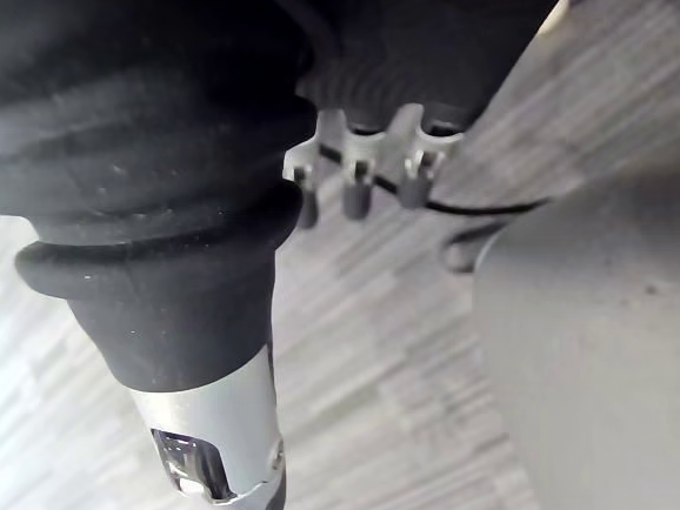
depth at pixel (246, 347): 68 mm.
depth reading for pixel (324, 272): 610 mm.
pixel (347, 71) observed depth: 87 mm.
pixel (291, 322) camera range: 634 mm.
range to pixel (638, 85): 471 mm.
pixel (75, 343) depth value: 832 mm.
